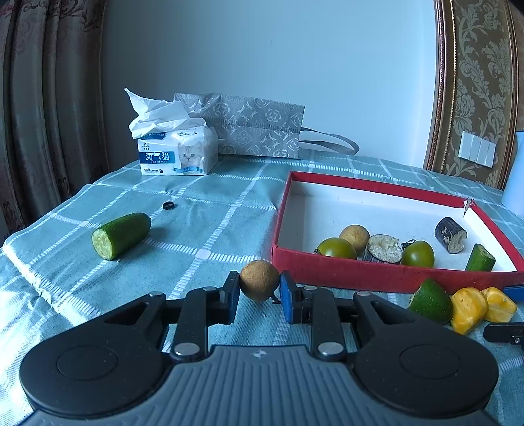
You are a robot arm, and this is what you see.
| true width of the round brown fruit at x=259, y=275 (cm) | 2.2 |
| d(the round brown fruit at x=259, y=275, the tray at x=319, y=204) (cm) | 21.0 |
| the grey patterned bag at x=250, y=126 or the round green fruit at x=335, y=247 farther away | grey patterned bag |
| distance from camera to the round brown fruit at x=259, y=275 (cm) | 13.6 |
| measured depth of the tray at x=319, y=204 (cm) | 32.3 |
